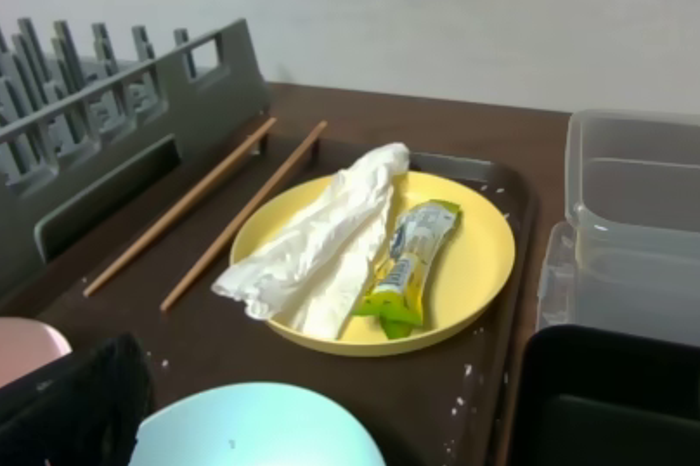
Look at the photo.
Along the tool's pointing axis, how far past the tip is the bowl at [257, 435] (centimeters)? 10.1 cm
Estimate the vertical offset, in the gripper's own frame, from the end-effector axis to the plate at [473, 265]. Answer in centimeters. down 13.5 cm
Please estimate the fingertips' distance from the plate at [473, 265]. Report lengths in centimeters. 27.7 cm
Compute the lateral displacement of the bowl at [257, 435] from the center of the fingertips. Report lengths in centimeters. left 6.9 cm
